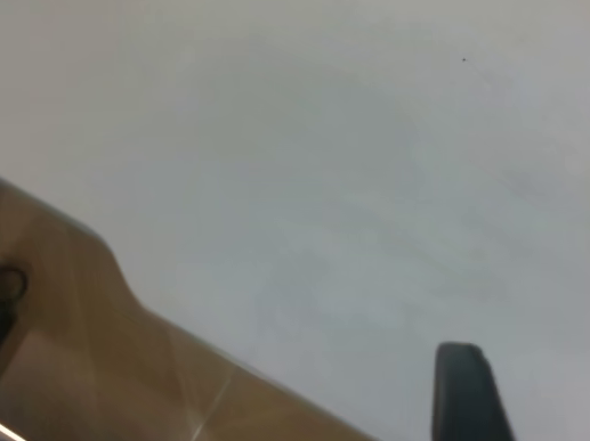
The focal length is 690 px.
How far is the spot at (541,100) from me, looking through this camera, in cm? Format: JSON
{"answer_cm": 47.5}
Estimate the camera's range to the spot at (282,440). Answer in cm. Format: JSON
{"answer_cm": 42.6}
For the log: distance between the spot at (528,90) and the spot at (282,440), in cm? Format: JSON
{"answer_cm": 28.6}
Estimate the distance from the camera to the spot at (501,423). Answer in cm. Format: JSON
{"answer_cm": 9.4}
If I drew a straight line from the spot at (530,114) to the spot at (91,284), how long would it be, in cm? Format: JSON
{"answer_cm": 31.3}
